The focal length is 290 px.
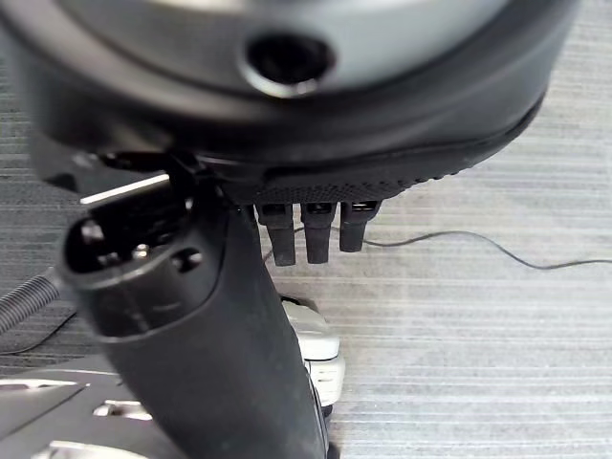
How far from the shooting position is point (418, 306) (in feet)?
1.834

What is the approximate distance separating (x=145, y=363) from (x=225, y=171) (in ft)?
0.144

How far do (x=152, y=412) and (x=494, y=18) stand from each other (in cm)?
9.9

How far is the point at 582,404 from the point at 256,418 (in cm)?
77.6

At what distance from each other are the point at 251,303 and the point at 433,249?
0.561 meters

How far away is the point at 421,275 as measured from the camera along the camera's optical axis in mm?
564

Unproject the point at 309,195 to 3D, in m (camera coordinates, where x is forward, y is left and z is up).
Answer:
(0.079, -0.001, 0.012)

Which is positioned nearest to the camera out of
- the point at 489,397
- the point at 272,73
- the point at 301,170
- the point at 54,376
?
the point at 272,73

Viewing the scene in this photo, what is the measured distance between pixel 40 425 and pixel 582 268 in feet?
2.694

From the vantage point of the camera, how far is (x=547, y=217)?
23.29 inches

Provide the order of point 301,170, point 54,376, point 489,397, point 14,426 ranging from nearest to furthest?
1. point 301,170
2. point 14,426
3. point 54,376
4. point 489,397

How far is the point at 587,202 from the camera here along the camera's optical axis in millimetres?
602

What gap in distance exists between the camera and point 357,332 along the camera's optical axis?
0.550 m

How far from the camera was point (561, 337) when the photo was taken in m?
0.566

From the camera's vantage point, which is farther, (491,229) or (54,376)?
(491,229)

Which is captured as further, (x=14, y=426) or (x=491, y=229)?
(x=491, y=229)

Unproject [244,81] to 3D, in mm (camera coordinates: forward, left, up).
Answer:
(45, 10, 25)

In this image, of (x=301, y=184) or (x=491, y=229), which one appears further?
(x=491, y=229)

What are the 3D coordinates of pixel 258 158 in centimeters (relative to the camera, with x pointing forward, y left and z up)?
(5.9, 1.0, 1.7)

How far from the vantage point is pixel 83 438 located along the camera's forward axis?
9.6 centimetres

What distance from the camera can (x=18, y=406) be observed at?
0.389 ft

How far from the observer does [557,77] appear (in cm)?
61.4

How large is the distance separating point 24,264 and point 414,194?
2.488 feet
